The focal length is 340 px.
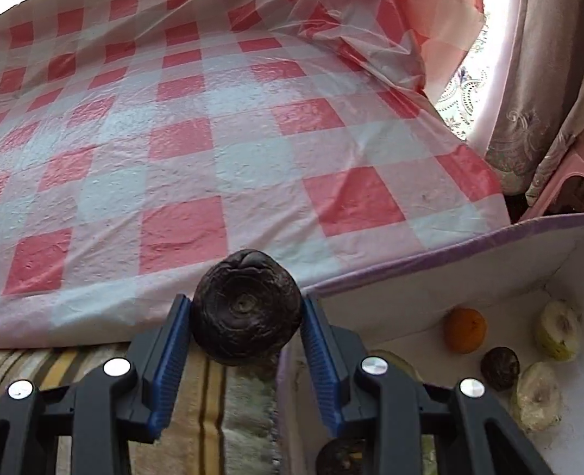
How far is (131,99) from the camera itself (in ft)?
1.09

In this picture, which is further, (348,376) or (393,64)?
(393,64)

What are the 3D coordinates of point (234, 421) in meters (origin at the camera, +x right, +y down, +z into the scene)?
(-0.026, 0.095, 0.152)

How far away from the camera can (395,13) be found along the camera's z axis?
0.28 m

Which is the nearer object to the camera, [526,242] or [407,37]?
[526,242]

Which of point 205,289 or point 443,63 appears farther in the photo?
point 443,63

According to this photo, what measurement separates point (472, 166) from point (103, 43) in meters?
0.59

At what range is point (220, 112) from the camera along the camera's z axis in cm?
29.7

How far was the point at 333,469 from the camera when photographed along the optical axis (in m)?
0.19

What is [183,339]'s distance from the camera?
0.333 ft

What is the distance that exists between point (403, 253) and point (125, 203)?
0.634ft

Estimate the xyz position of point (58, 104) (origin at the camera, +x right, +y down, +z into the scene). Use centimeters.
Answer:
(-31.8, -18.4, 35.5)

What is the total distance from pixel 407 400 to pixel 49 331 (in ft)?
0.62

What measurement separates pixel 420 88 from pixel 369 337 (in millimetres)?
236

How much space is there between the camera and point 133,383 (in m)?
0.07

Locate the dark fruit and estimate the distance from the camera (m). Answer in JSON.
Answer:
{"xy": [246, 304], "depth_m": 0.112}

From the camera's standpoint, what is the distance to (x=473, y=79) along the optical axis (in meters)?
0.88

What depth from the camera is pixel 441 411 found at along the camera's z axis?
0.232 ft
